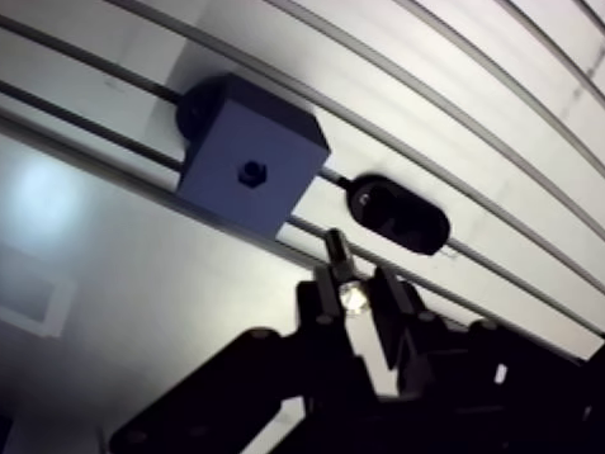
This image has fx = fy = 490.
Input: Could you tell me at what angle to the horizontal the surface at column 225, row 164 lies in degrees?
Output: 2
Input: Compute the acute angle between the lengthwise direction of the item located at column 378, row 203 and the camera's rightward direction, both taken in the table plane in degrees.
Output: 31
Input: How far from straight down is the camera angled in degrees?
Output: 31
